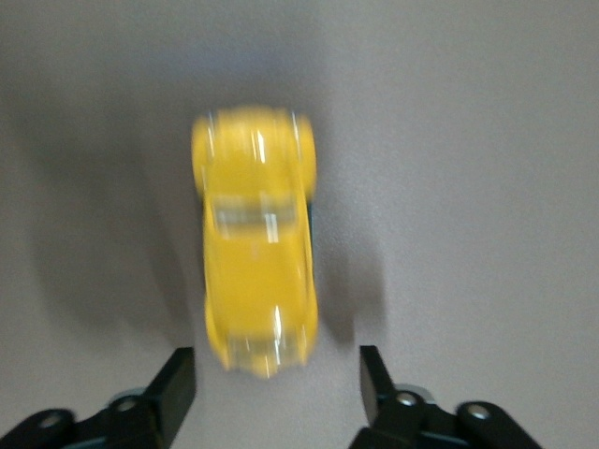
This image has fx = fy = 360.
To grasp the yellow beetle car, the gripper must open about 1.4 inches.
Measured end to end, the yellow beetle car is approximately 4.1 inches.
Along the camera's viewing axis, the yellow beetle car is 4.7 inches out.
